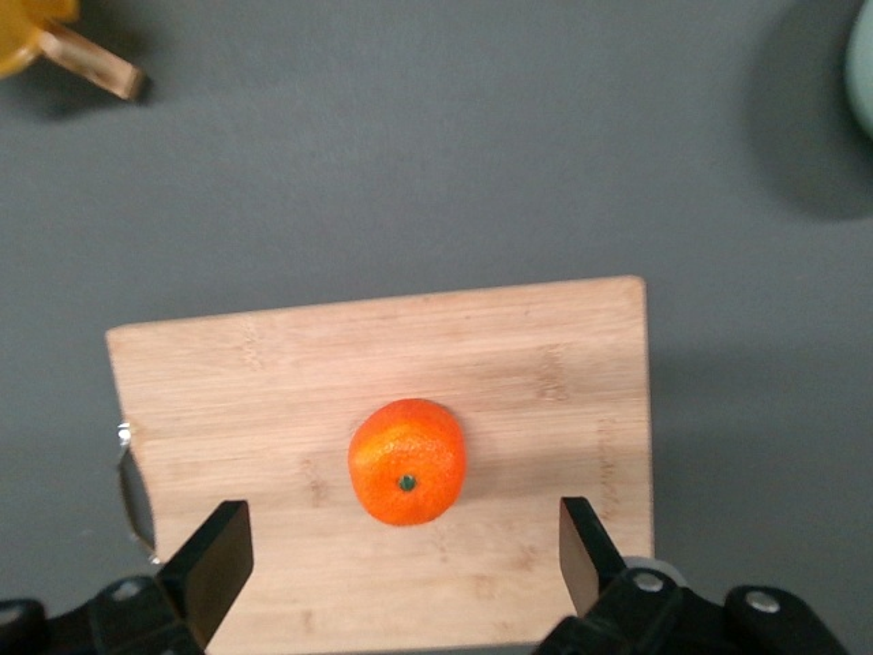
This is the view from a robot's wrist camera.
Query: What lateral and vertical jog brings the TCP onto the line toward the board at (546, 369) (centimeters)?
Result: Move the gripper 7.4 centimeters to the right and 2.7 centimeters up.
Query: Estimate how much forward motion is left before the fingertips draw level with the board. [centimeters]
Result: Looks like 15.9 centimeters.
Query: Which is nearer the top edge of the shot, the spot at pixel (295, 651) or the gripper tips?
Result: The gripper tips are closer to the top edge than the spot at pixel (295, 651).
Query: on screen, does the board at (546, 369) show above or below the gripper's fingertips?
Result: In the shot, the board at (546, 369) is above the gripper's fingertips.
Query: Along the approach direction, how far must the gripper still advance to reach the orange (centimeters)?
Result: 11.4 centimeters or so.
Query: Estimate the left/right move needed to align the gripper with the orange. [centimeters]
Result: Just about 0.8 centimeters to the left.
